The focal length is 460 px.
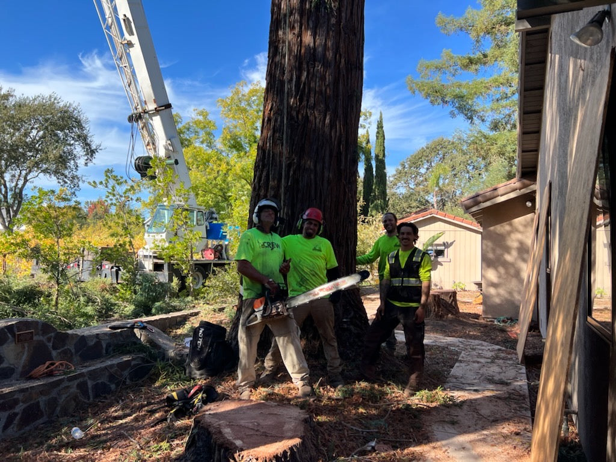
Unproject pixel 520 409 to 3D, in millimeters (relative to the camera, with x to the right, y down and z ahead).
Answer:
(2135, 1802, 4609)

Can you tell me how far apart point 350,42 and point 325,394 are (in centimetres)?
406

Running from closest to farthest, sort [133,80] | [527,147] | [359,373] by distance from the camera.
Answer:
[359,373], [527,147], [133,80]

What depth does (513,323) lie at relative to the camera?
416 inches

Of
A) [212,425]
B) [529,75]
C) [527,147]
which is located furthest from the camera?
[527,147]

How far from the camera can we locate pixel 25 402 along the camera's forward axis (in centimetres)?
442

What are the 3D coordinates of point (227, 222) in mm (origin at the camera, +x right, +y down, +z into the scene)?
(-2341, -252, 13242)

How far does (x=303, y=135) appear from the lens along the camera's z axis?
534 centimetres

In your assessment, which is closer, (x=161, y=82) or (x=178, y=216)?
(x=178, y=216)

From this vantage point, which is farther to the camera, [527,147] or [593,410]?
[527,147]

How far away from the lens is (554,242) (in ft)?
19.0

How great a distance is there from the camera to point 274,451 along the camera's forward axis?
9.45 feet

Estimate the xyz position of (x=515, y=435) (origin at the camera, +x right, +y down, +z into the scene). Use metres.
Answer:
(1.81, 1.78, 3.99)

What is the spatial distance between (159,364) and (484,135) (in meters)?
24.5

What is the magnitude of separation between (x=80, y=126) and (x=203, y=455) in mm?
30534

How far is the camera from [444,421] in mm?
4254

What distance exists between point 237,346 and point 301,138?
8.40 ft

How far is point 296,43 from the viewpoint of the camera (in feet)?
17.7

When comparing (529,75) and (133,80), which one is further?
(133,80)

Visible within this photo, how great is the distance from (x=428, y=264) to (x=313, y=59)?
271 cm

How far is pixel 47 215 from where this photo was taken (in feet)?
29.6

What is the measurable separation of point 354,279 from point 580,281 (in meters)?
2.05

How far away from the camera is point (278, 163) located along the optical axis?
539 cm
